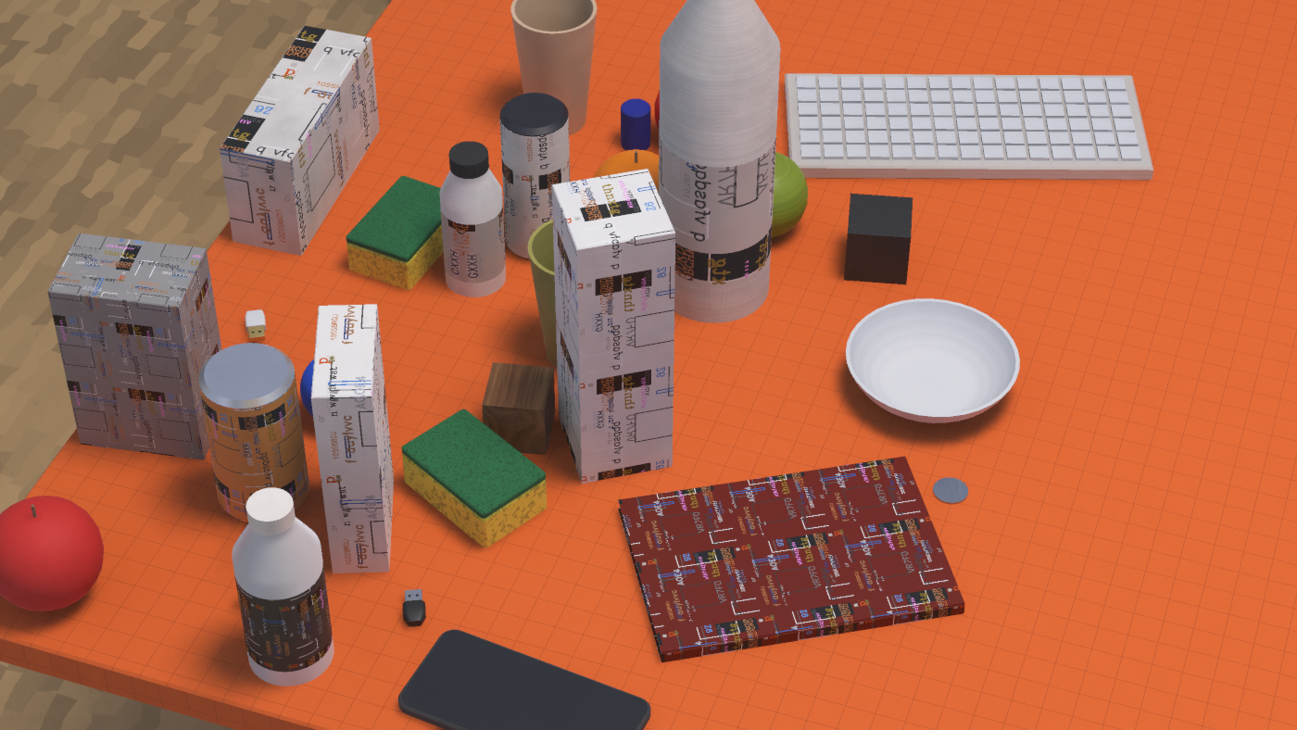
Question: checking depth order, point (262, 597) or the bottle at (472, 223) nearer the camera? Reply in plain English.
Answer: Looks like point (262, 597).

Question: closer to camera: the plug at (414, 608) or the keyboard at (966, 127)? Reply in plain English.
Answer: It looks like the plug is nearer.

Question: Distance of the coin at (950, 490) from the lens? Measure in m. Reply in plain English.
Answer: Approximately 1.82 meters.

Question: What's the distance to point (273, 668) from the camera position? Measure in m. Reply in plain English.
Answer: Roughly 1.67 meters from the viewpoint.

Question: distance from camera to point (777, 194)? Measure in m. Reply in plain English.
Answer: That's 1.98 meters.

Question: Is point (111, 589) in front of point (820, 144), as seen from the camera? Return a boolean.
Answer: true

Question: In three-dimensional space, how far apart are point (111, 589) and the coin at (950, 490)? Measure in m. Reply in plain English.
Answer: I'd say 0.60 meters.

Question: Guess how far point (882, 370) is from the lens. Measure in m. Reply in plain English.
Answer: I'd say 1.90 meters.

